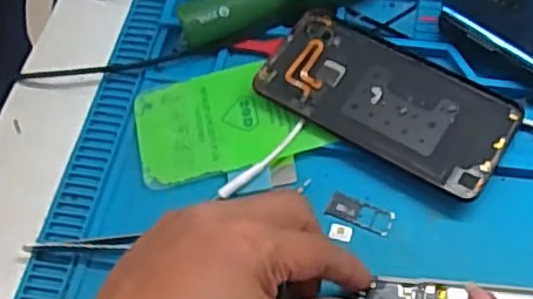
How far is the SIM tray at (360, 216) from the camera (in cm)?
40.5
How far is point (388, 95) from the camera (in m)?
0.425
